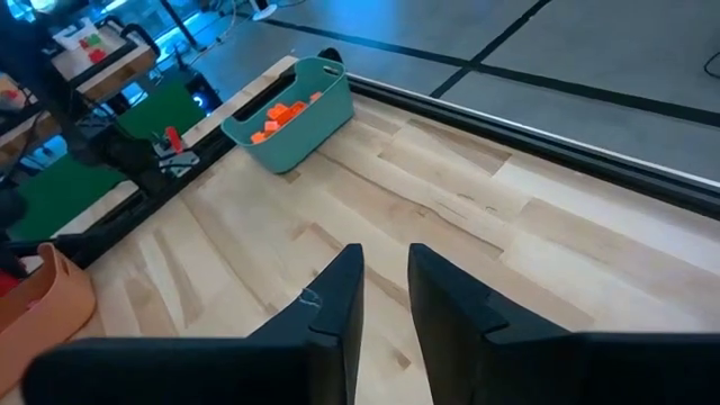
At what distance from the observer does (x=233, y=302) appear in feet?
1.502

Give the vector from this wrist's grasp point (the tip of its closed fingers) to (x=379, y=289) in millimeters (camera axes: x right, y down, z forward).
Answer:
(13, 79, 286)

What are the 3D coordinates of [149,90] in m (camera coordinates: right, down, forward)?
(-0.851, -0.444, 1.477)

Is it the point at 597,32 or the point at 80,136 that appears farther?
the point at 597,32

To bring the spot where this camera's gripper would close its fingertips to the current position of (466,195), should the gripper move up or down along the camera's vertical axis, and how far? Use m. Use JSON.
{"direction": "up", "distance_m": 0.024}

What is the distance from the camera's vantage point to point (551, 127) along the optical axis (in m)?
1.546

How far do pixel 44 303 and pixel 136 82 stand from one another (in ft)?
4.325

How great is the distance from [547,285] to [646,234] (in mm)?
102

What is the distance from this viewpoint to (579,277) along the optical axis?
330 mm

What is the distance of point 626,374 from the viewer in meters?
0.035

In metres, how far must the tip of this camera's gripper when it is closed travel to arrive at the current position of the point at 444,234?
0.315

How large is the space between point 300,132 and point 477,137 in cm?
25.5

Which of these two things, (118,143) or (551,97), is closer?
(118,143)

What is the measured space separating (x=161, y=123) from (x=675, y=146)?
1980mm

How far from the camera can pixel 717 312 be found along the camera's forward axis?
27.9 centimetres

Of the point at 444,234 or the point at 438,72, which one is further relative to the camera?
the point at 438,72

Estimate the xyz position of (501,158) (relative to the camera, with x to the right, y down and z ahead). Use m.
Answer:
(0.177, -0.052, 0.451)

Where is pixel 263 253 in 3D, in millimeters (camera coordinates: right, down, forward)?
(-127, 73, 492)

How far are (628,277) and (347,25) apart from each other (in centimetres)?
313.7

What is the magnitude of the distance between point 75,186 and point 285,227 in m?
1.349

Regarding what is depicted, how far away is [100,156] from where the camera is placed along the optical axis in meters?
0.562

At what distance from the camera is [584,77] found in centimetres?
167.2

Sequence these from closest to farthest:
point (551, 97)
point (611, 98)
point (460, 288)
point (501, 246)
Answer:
point (460, 288) < point (501, 246) < point (611, 98) < point (551, 97)

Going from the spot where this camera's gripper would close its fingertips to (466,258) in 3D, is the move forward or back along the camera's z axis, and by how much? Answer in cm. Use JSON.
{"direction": "forward", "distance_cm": 27.4}

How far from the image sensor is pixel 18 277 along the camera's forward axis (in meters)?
0.481

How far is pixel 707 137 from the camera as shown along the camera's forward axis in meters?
1.267

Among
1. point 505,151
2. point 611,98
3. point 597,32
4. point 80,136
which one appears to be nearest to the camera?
point 505,151
